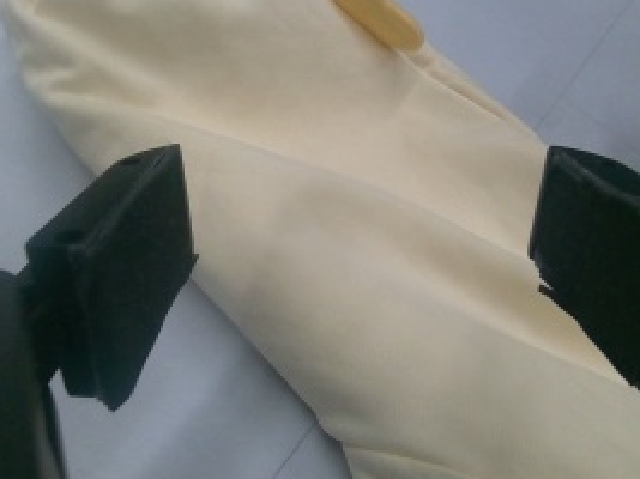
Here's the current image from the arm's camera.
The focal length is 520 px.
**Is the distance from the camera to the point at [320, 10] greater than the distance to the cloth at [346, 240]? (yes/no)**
Yes.

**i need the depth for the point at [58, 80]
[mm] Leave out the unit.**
173

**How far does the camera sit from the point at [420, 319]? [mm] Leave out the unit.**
171

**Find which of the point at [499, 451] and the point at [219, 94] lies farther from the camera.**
point at [219, 94]

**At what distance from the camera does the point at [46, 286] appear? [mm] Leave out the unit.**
75

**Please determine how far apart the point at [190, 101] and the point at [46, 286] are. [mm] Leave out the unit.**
127

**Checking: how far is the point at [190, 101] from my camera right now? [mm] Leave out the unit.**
188

